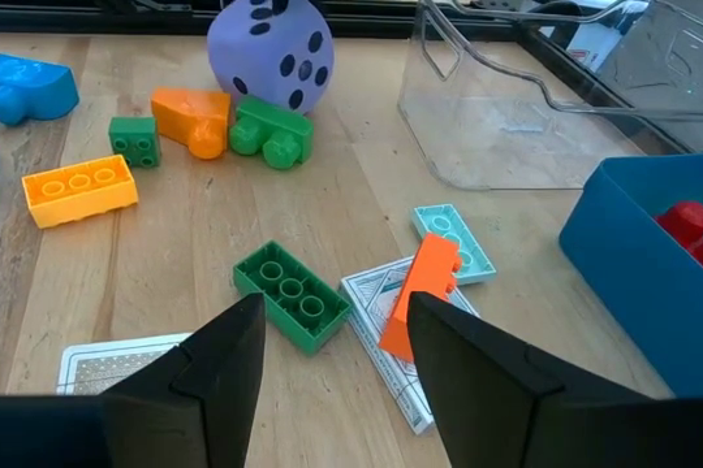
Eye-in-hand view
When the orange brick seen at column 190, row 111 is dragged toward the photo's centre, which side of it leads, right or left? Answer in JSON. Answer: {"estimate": "right"}
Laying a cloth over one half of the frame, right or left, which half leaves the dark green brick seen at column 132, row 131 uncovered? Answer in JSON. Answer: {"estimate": "right"}
